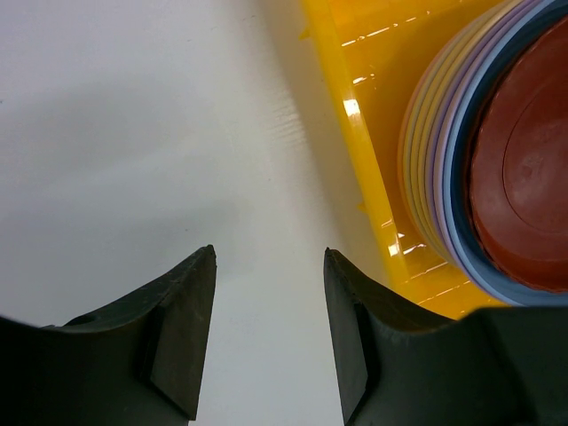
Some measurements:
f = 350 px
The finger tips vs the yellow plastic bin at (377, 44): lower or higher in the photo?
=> lower
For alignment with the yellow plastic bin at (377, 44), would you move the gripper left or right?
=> right
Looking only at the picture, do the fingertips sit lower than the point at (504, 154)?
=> yes
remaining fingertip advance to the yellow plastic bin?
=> 16.3 cm
